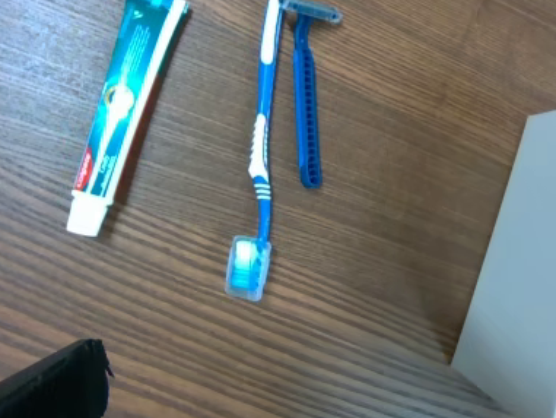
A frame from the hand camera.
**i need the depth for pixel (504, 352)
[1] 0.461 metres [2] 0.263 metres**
[2] 0.263 metres

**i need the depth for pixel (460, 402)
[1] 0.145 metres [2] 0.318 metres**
[2] 0.318 metres

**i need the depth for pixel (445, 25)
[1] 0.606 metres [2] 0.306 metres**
[2] 0.306 metres

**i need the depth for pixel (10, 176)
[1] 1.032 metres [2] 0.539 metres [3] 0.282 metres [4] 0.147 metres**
[3] 0.282 metres

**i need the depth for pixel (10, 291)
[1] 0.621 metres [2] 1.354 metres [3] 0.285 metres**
[3] 0.285 metres

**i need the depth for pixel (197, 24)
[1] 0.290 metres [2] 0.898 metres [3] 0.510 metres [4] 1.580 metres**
[1] 0.290 metres

